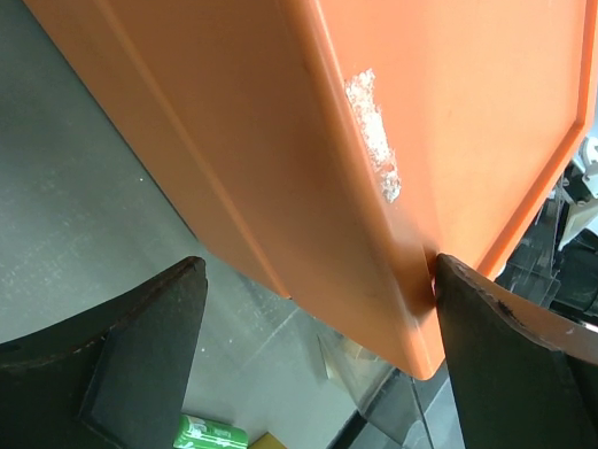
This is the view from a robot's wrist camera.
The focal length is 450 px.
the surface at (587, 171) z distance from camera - 11 in.
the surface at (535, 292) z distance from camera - 14 in.
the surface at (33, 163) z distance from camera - 7 in.
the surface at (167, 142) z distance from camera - 6 in.
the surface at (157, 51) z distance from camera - 4 in.
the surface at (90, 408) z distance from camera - 3 in.
